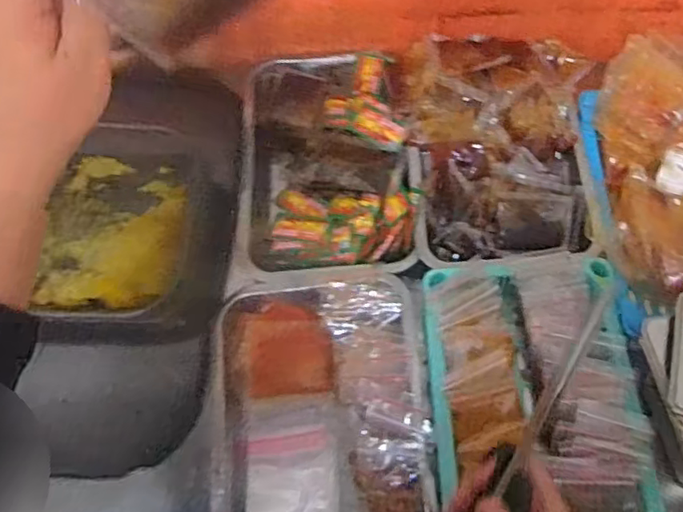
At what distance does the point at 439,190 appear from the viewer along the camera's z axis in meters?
0.69

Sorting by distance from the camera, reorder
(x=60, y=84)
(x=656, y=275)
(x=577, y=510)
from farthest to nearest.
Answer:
(x=656, y=275), (x=577, y=510), (x=60, y=84)

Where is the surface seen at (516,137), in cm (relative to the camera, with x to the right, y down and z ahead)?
(21.1, -14.4, 69.8)

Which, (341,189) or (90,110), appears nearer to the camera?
(90,110)

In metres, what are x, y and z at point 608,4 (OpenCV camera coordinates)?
(0.333, -0.314, 0.692)

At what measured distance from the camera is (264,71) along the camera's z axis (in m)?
0.77

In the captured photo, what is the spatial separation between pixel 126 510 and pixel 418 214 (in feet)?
1.33

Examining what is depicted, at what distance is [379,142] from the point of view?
70.6 cm

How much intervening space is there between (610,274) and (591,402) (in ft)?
0.44

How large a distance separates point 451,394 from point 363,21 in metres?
0.45

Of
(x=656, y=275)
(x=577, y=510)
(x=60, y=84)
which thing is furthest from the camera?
(x=656, y=275)

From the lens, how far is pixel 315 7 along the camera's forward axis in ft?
2.35

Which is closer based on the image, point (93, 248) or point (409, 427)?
point (409, 427)

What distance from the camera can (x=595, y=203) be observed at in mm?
652

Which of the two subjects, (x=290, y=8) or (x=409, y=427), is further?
(x=290, y=8)

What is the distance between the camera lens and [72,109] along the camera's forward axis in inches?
12.50

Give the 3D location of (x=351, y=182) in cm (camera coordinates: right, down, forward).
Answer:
(1.6, -8.7, 69.5)

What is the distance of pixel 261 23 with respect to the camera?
0.74m

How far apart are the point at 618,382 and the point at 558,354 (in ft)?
0.20

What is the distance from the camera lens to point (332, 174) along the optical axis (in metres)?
0.70

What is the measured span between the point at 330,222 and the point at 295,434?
0.23 m

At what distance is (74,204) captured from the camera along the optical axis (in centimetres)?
74.6

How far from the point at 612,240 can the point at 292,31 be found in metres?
0.46
